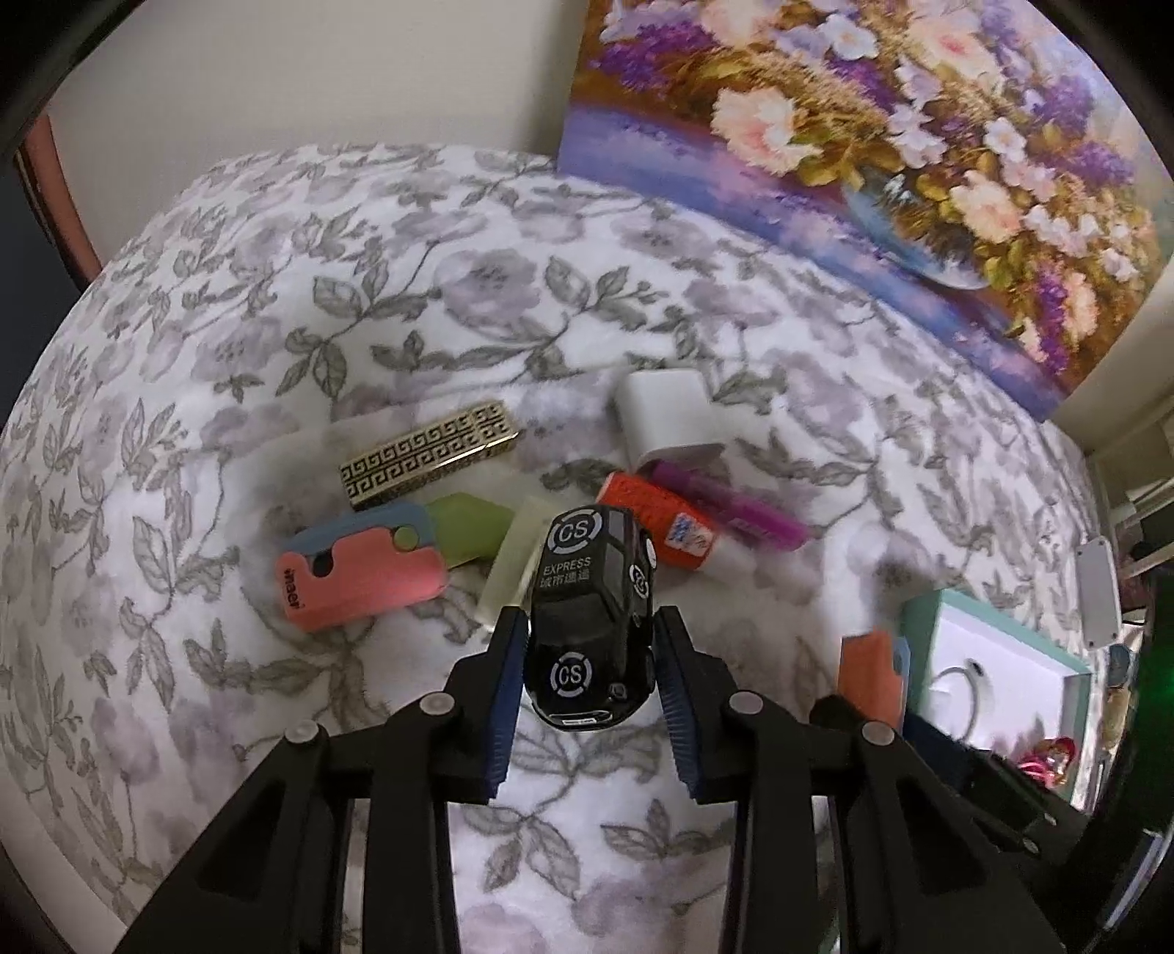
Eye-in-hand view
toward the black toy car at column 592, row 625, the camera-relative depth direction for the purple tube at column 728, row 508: closer
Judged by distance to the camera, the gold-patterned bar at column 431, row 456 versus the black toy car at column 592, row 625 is farther.
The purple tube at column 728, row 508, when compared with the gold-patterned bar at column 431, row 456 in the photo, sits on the right.
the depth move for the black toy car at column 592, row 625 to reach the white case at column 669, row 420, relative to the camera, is farther
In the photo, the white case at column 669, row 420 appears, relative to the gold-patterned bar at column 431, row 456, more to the right.
